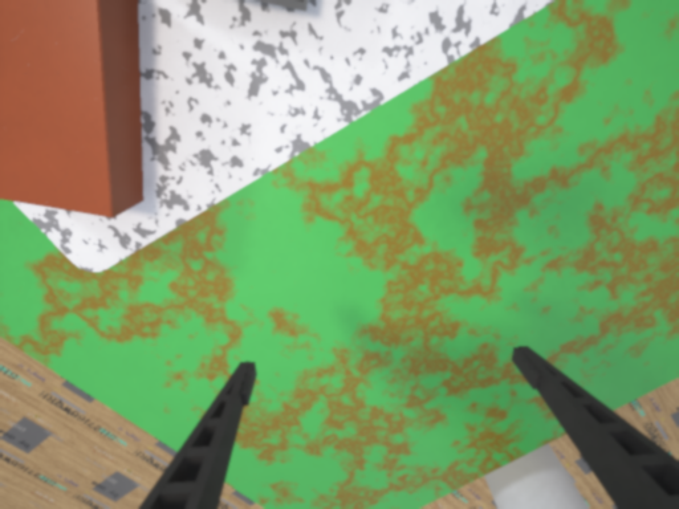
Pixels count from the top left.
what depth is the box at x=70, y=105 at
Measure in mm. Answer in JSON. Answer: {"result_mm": 172}
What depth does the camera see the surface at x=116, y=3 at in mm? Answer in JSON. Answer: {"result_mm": 168}
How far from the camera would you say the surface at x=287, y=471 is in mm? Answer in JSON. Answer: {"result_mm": 341}
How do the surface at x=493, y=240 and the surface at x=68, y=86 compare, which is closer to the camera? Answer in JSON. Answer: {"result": "surface at x=68, y=86"}
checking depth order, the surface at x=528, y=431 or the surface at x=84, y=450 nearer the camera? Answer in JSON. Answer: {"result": "surface at x=528, y=431"}
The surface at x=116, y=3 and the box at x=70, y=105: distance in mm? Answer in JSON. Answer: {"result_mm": 53}
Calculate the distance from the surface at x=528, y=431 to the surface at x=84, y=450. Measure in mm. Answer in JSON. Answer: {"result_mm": 1442}
